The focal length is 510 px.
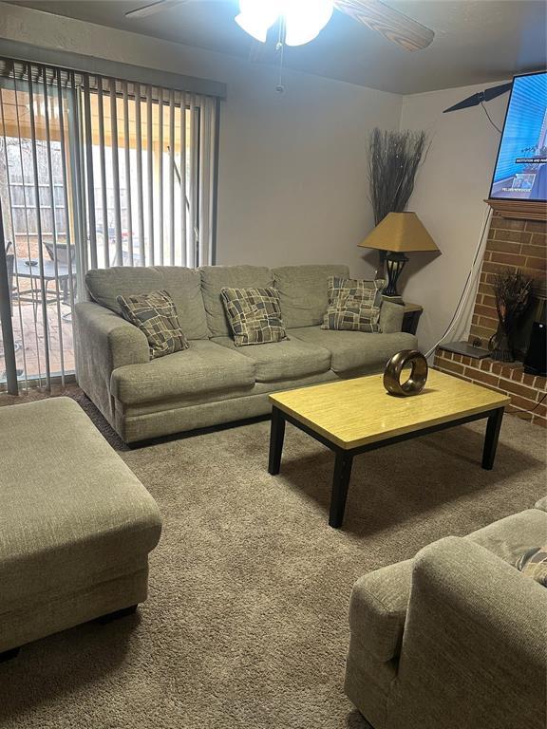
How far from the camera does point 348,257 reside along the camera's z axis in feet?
16.3

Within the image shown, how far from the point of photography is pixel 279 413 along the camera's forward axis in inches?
103

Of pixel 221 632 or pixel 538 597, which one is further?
pixel 221 632

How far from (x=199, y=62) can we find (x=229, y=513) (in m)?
3.12

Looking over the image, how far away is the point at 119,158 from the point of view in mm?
3508

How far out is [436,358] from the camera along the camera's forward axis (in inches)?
170

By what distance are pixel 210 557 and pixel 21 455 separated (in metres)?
0.83

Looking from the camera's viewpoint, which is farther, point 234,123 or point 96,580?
point 234,123

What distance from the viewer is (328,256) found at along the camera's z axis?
15.9ft

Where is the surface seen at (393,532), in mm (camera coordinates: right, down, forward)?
(538, 751, 2303)

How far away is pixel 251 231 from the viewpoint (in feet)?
14.0

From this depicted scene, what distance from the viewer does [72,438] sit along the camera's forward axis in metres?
1.94

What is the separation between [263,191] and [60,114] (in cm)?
163

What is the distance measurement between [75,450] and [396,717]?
130 cm

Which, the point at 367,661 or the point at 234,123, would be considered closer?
the point at 367,661

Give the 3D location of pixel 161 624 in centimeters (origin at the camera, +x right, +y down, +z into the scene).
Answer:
(-38, 88, 174)

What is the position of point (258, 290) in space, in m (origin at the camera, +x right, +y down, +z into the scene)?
(-0.11, -0.53, 3.69)

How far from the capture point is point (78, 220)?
136 inches

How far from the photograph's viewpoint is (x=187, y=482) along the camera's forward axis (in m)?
2.59

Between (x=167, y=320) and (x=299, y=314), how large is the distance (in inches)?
49.9

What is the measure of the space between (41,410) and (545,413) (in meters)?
3.23

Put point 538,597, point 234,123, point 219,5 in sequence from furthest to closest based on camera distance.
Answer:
point 234,123, point 219,5, point 538,597

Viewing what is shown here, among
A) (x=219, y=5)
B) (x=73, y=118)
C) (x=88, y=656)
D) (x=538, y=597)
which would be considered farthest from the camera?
(x=73, y=118)
